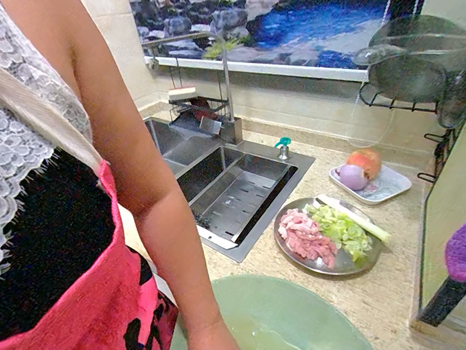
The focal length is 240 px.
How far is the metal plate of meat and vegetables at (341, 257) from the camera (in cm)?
49.2
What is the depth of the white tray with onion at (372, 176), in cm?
60.6
